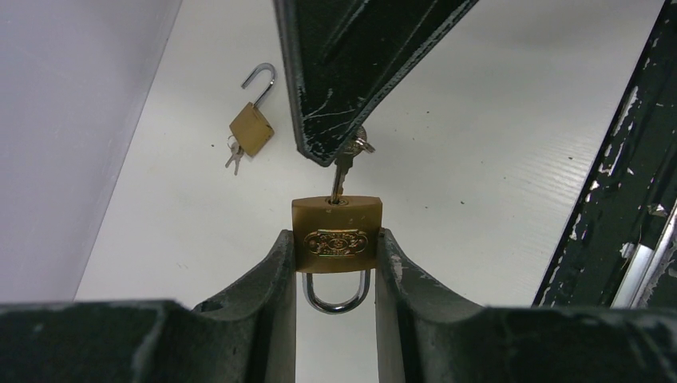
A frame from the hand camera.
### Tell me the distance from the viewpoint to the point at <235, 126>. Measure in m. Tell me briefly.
The point at <235, 126> lies at roughly 0.512m from the camera.

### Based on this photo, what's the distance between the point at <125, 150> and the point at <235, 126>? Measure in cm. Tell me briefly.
Measured point to point, the point at <125, 150> and the point at <235, 126> are 30.2cm apart.

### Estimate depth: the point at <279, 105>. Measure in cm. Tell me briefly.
The distance between the lens and the point at <279, 105> is 49.8cm.

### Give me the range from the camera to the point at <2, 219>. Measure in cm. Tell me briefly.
The z-distance from the camera to the point at <2, 219> is 56.4cm.

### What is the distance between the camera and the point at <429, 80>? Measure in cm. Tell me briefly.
From the viewpoint of this photo, the point at <429, 80> is 39.9cm away.

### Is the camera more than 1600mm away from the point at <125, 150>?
no

